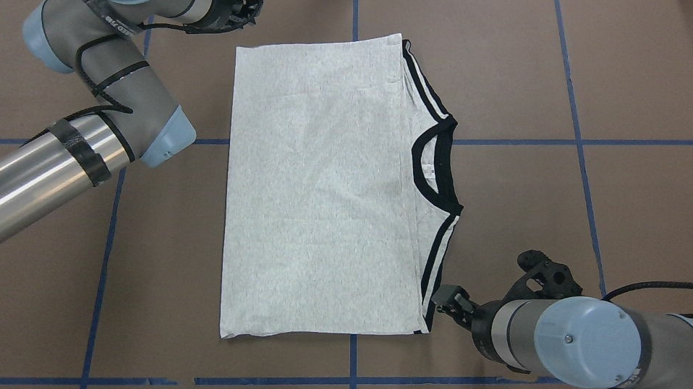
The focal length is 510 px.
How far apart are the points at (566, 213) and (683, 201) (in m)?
0.206
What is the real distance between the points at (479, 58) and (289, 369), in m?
0.658
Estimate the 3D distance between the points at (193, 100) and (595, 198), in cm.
73.3
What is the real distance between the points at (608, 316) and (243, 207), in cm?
58.9
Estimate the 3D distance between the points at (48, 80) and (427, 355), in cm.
83.7
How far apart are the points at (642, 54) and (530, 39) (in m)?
0.217
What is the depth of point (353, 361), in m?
0.766
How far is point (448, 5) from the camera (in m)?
1.010
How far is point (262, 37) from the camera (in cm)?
97.9
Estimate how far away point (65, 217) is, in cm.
84.5
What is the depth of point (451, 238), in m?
0.837
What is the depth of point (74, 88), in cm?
93.3
